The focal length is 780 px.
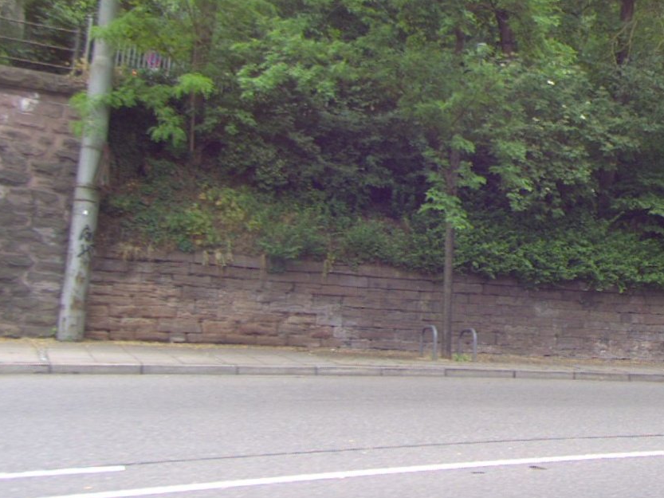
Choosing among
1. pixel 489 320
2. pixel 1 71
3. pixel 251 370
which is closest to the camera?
pixel 251 370

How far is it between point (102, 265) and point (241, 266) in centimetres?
225

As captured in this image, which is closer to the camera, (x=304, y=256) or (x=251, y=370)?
(x=251, y=370)

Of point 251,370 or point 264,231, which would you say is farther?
point 264,231

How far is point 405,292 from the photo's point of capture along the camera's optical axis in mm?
14862

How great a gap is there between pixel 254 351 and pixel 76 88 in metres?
4.90

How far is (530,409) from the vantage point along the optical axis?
812 cm

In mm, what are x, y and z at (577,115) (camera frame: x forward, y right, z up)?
(15146, 4849, 2531)

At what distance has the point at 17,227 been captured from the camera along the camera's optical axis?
12907 mm

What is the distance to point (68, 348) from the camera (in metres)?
10.2

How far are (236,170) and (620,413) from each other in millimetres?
9343

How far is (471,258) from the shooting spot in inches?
590

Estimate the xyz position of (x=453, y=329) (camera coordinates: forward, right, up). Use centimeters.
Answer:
(1506, 239, -151)

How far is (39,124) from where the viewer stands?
13.3 metres

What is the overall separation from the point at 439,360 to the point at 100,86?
6915 millimetres

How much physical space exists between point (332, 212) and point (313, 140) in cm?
156

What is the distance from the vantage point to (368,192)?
53.2ft

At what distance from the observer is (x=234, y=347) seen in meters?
11.7

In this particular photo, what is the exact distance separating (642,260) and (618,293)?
84 cm

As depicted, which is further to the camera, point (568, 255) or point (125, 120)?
point (568, 255)

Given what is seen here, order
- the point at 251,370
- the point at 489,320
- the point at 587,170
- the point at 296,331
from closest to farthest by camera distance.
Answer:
the point at 251,370 → the point at 296,331 → the point at 489,320 → the point at 587,170

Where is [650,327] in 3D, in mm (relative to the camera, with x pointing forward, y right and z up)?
(15676, 6648, -1555)

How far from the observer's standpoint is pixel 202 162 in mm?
15115
